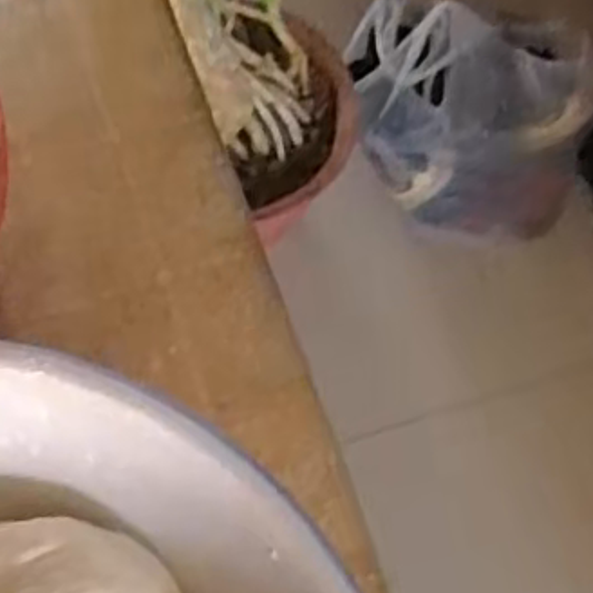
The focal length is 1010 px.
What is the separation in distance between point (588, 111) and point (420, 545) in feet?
1.617

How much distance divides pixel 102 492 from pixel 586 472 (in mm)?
780

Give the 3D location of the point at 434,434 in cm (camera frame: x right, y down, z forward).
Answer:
(15.0, 15.2, 110.5)

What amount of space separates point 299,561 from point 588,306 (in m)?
0.842

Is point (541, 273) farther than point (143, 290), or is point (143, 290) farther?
point (541, 273)

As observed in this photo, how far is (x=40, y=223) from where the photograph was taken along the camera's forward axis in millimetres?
599

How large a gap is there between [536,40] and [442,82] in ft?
0.333

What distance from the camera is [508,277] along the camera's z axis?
45.35 inches

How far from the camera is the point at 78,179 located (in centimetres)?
61.3

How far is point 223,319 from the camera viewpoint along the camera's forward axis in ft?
1.899

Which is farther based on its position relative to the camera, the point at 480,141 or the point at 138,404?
the point at 480,141

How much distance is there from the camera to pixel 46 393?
41.0 centimetres

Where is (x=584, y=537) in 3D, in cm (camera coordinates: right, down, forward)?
(31.5, 26.5, 111.2)

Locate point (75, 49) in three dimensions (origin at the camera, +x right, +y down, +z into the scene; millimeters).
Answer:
(-143, -157, 662)

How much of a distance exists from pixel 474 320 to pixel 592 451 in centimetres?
18.8

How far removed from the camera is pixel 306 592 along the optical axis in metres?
0.393

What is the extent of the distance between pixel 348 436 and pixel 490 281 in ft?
0.777

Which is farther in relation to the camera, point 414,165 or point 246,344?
point 414,165

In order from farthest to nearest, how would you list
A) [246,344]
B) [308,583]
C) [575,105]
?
[575,105] > [246,344] > [308,583]

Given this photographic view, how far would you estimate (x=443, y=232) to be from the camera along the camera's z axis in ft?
3.810

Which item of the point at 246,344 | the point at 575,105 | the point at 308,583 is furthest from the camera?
the point at 575,105

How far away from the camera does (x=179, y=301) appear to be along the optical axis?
0.585 meters

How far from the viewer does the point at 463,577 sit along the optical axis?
1.117m
